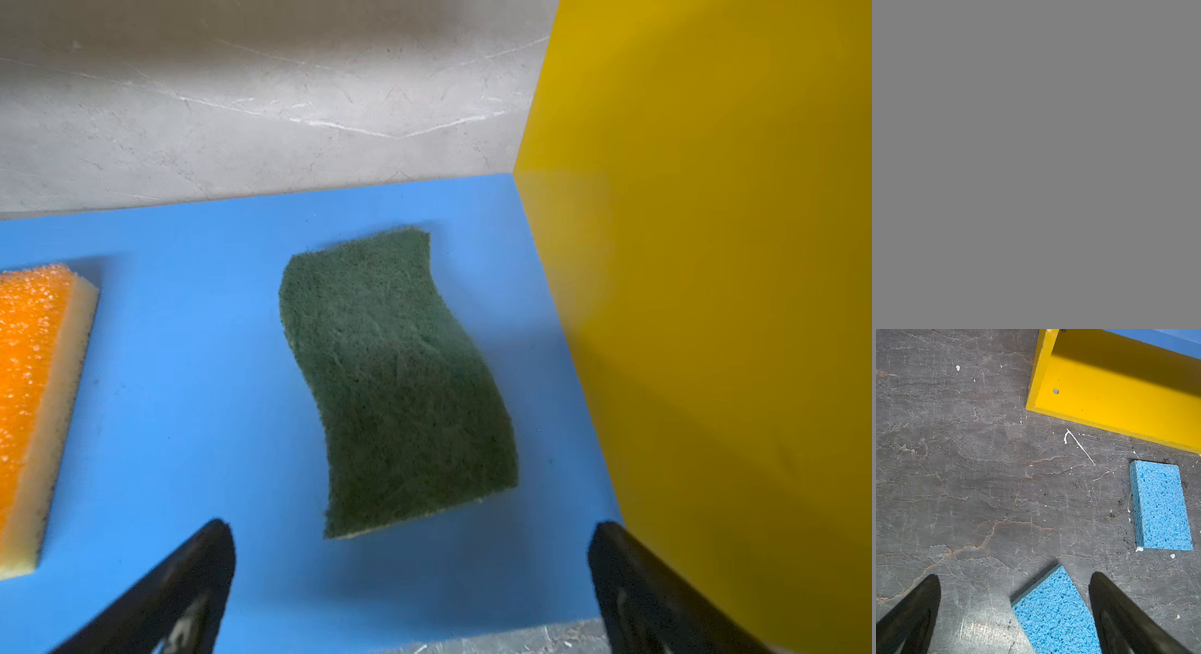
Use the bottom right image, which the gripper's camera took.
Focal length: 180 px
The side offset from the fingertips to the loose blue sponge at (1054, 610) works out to 4.7 cm to the right.
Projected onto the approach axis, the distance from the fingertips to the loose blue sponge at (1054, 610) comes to 6.7 cm.
